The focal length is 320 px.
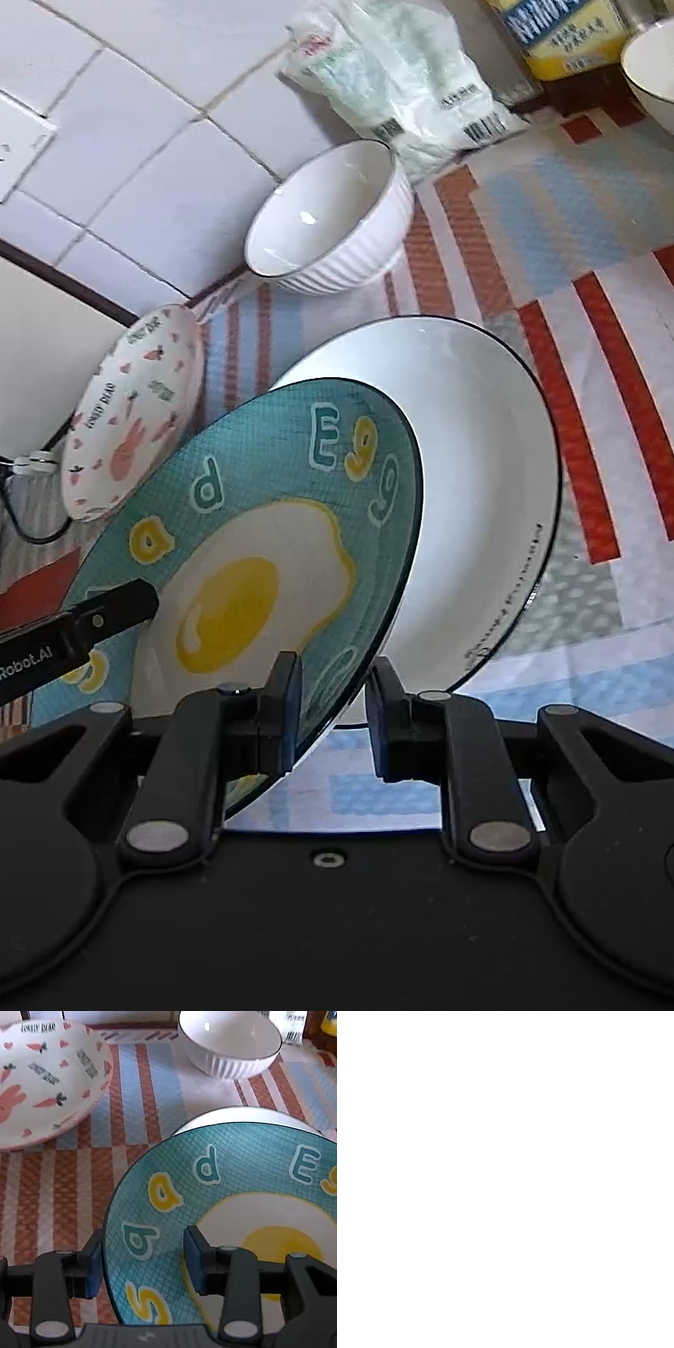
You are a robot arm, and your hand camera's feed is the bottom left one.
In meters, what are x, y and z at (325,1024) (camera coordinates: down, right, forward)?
(-0.213, 0.227, 0.376)

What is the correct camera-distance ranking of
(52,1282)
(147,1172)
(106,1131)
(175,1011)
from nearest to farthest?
(52,1282), (147,1172), (106,1131), (175,1011)

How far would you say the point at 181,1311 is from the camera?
0.449ft

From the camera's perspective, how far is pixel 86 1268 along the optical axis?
10.3 centimetres

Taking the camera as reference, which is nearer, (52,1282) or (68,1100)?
(52,1282)

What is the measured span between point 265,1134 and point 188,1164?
0.194 ft

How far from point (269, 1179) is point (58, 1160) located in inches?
7.31

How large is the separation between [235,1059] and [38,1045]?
236mm

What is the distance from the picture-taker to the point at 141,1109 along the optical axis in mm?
319

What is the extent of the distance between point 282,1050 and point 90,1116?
0.273m

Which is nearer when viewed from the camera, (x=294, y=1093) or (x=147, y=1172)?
(x=147, y=1172)

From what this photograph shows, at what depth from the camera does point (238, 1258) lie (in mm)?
100

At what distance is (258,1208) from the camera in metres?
0.185

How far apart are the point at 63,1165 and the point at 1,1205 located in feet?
0.222

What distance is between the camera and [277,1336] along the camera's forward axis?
0.058m

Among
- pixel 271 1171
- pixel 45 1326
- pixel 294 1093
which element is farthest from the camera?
pixel 294 1093

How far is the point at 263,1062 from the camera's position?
0.973ft

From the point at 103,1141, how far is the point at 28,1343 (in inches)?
9.91

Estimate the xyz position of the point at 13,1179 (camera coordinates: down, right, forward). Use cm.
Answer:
(0.2, -14.0, 26.8)

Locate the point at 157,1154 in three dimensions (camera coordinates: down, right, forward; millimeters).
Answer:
(-14, -6, 178)

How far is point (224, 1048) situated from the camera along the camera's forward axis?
1.160 ft

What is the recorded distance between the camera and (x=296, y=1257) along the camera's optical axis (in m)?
0.097

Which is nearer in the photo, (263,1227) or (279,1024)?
(263,1227)
